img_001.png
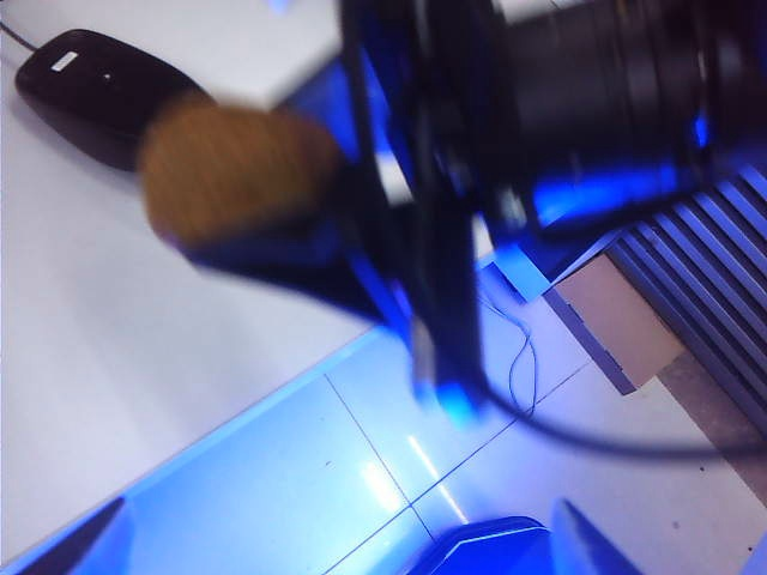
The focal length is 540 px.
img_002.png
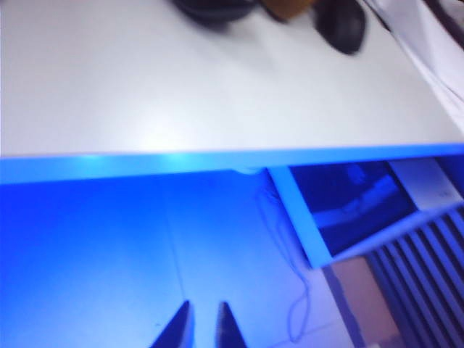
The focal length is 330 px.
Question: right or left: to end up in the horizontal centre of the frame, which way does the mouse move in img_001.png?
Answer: right

